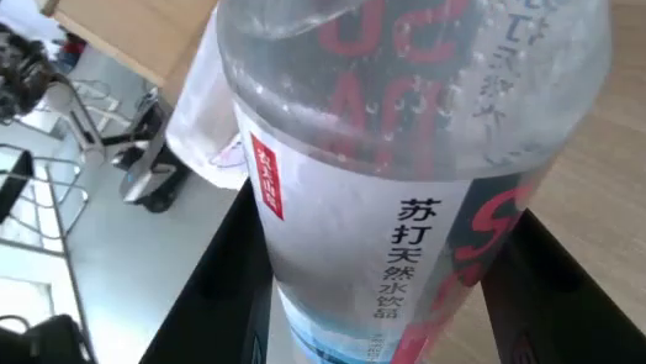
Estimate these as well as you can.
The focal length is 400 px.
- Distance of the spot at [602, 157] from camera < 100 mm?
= No
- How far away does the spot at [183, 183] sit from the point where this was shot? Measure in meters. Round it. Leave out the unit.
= 2.05
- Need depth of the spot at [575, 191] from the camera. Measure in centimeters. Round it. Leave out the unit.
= 31
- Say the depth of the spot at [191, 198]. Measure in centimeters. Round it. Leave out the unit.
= 197
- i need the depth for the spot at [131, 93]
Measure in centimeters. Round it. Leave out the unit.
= 279
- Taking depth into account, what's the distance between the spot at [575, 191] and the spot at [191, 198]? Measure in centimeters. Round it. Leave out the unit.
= 186
